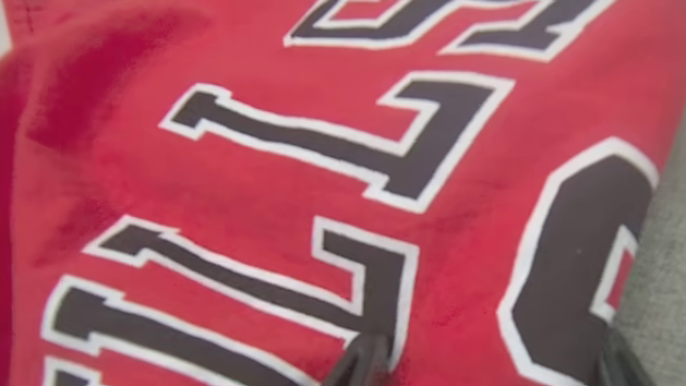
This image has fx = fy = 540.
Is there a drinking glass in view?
No, there's no drinking glass in view.

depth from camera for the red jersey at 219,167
0.116 meters, roughly.

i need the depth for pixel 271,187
Pixel 271,187 sits about 0.110 meters away.

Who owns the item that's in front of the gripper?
The photo can't tell us who owns it.

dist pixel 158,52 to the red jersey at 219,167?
About 0.041 meters, straight-line.

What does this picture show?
It shows a close-up of red fabric with black, white-outlined lettering, lying on a grey surface, with dark gripper tips at the bottom edge.

